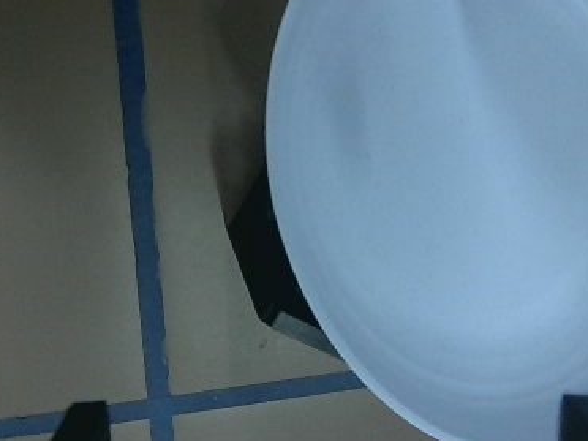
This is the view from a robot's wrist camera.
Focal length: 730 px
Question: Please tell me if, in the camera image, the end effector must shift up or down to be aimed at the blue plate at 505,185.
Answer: up

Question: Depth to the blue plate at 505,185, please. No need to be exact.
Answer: 30 centimeters

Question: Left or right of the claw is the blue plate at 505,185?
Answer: right

